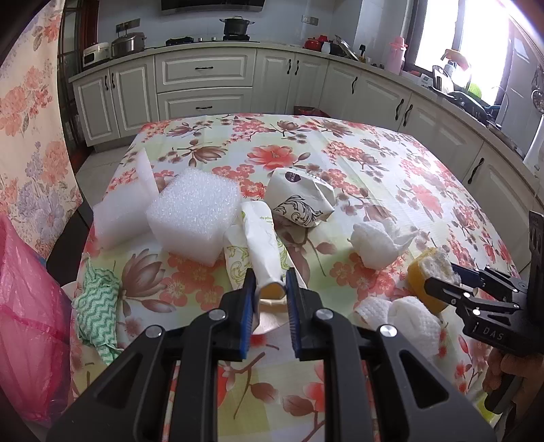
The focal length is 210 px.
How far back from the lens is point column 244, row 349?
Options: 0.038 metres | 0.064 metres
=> 0.064 metres
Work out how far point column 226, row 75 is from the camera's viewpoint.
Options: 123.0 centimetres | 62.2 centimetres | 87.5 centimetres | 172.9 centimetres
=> 123.0 centimetres
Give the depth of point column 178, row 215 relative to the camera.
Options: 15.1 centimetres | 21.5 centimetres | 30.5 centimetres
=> 15.1 centimetres
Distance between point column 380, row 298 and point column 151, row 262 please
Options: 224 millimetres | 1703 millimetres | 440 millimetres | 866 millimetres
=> 224 millimetres
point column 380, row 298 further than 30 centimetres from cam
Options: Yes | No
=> No
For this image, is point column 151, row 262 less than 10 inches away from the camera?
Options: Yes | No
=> Yes
